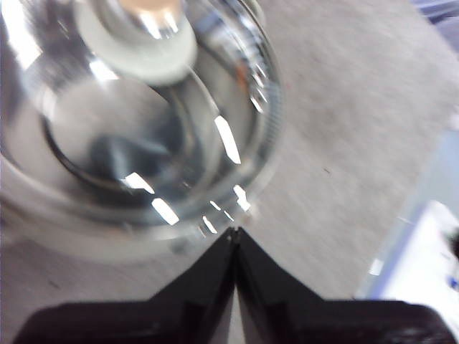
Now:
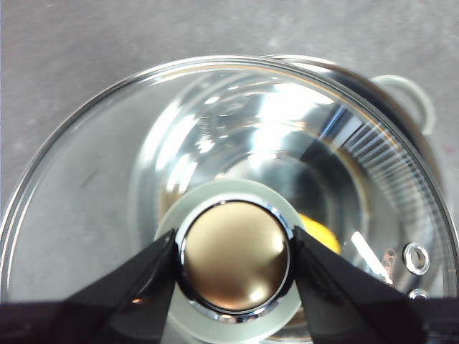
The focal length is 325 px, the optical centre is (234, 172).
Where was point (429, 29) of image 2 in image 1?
out of view
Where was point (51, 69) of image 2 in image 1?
out of view
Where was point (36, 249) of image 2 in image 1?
out of view
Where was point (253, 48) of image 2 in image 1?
out of view
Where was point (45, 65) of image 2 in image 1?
out of view
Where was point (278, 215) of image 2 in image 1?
moved
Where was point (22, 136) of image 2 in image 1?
out of view
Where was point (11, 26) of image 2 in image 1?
out of view
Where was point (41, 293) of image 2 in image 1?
out of view
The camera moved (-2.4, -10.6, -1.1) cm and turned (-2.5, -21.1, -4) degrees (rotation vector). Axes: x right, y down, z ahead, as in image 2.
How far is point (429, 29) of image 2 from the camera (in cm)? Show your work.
Same point in image 1: out of view, so can't triangulate
Estimated depth ≈ 46.9 cm
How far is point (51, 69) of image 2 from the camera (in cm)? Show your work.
Same point in image 1: out of view, so can't triangulate
Estimated depth ≈ 41.3 cm
